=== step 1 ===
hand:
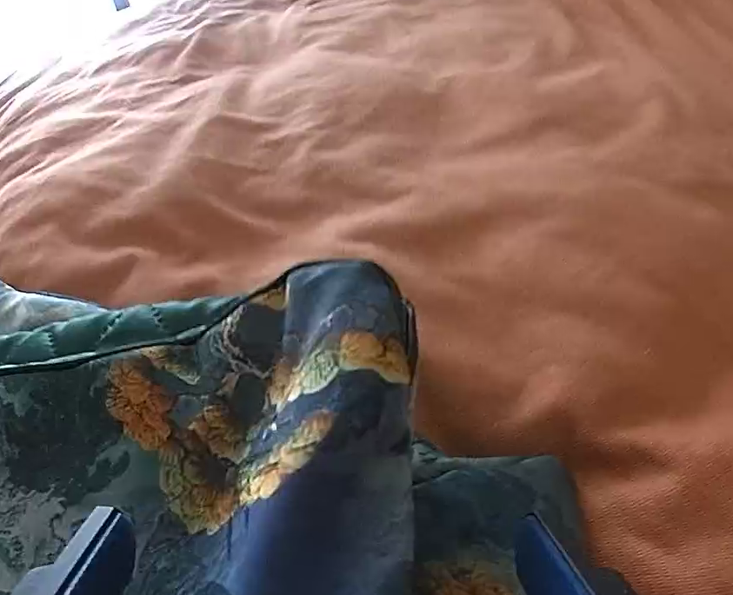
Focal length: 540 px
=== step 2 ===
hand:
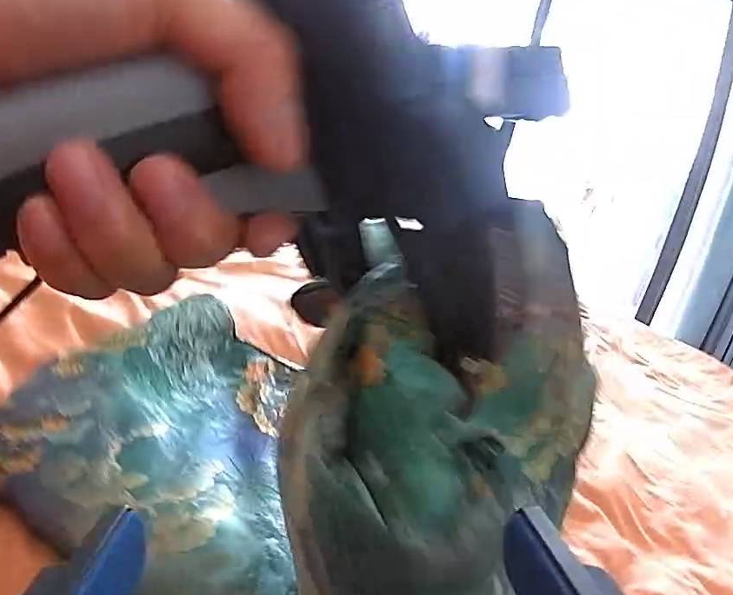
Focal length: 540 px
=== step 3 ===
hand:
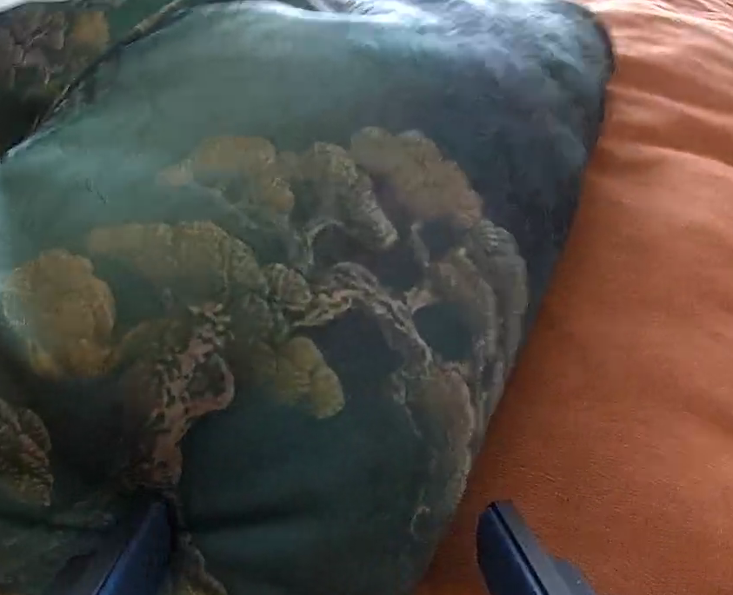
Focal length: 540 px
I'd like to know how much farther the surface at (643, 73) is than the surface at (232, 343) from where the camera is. 17.8 centimetres
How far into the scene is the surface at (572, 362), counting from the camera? 15.3 centimetres
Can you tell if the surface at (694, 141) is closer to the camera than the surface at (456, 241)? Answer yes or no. No
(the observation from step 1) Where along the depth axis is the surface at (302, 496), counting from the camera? 9.8 centimetres
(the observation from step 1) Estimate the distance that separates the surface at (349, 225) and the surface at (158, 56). 53.3 centimetres
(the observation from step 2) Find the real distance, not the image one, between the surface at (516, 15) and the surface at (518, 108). 278.5 centimetres
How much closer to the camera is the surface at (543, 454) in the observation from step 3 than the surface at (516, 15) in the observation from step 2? 229.6 centimetres
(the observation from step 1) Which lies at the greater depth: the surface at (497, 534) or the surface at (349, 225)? The surface at (349, 225)
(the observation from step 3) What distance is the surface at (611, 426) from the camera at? 13.8 centimetres
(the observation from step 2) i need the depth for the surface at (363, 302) 18.9 centimetres
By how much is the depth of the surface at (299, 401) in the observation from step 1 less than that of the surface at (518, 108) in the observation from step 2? 3.9 centimetres
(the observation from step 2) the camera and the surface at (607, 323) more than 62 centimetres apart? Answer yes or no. Yes
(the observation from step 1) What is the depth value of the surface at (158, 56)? 63.2 centimetres
